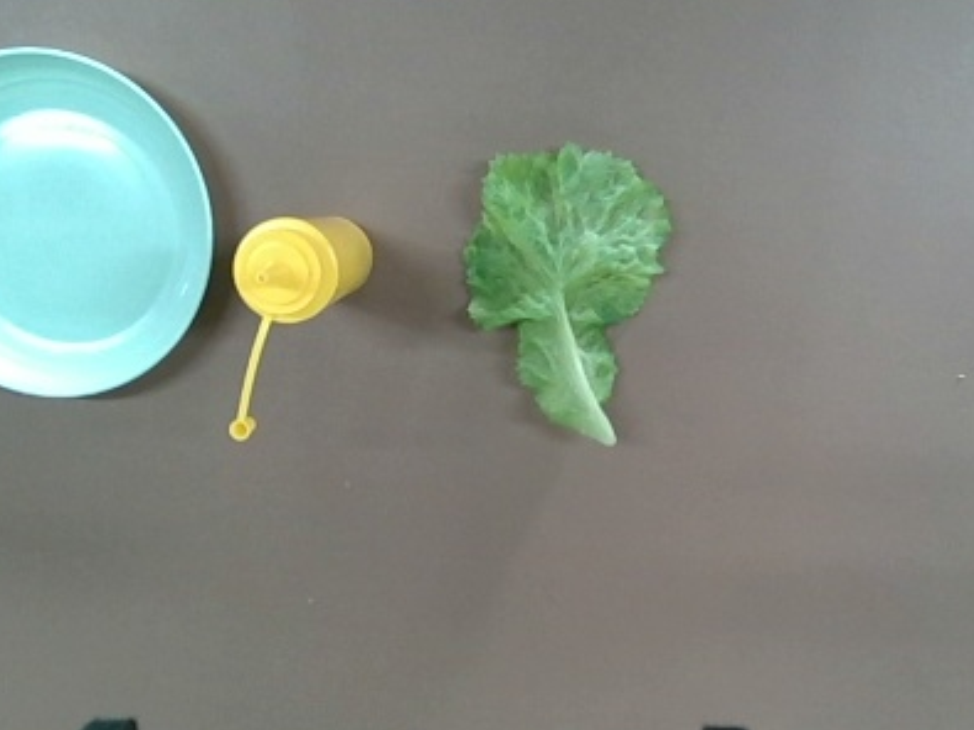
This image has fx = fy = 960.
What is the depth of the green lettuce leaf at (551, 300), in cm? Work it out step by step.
Real size ~ 14.2 cm
Edge pixels: (528, 388), (593, 151)
Size in the image = sqrt((593 - 528)**2 + (388 - 151)**2) = 246 px
Distance = focal length * real size / size in the image = 960 * 14.2 / 246 = 55.4 cm
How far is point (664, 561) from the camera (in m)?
0.604
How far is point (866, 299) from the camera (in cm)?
56.6
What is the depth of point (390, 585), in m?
0.614
